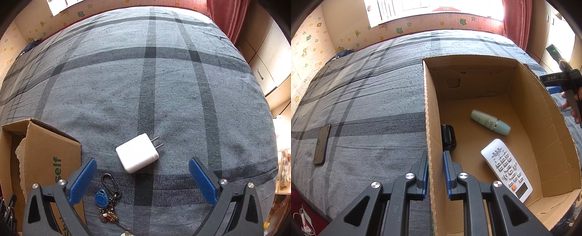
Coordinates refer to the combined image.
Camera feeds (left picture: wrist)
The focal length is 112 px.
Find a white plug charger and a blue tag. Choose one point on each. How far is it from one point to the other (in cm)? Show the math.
White plug charger: at (137, 153), depth ~ 14.8 cm
Blue tag: at (106, 201), depth ~ 14.0 cm
Gap in the image plane ~ 9.7 cm
Depth gap = 14.8 - 14.0 = 0.8 cm
Distance = sqrt(gap in the image plane**2 + depth gap**2) = sqrt(9.7**2 + 0.8**2) = 9.7 cm
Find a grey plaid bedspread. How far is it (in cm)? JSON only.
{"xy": [163, 81], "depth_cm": 20.6}
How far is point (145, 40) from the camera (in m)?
0.26
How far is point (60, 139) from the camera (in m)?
0.12
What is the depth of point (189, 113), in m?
0.18
